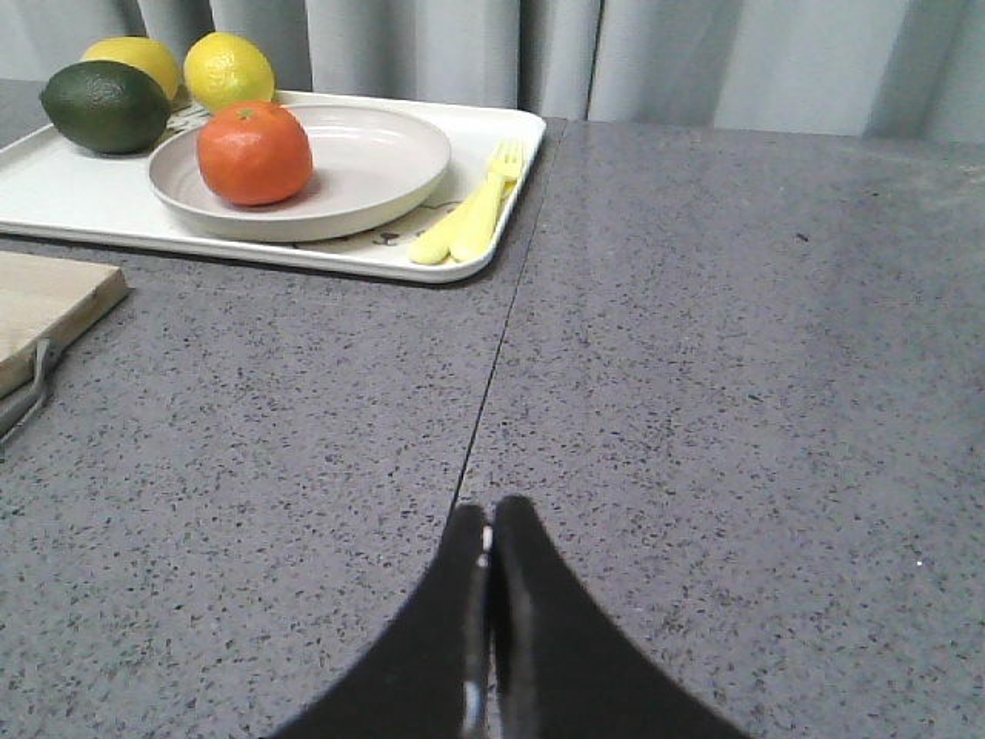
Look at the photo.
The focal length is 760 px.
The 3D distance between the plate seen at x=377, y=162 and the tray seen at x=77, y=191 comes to 20.8 centimetres.
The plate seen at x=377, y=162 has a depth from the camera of 57.3 centimetres.
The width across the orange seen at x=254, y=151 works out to 6.8 centimetres.
